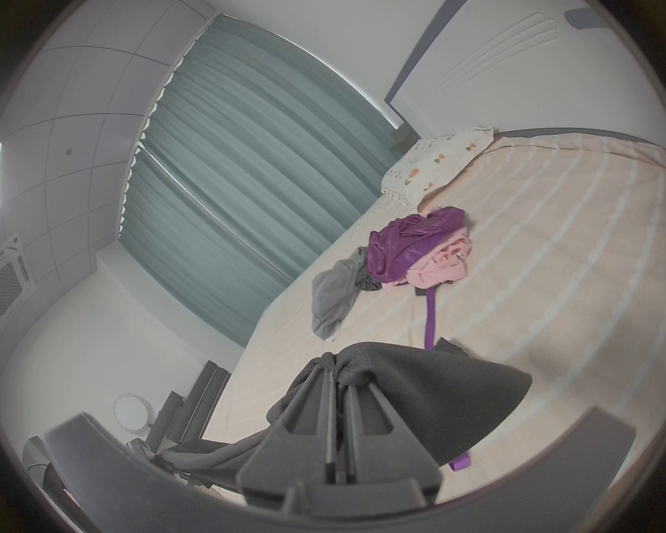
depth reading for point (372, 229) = 0.882 m.
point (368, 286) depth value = 0.543 m.
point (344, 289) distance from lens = 0.566 m.
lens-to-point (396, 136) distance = 1.222 m.
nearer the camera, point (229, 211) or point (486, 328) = Point (486, 328).
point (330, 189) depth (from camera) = 1.502 m.
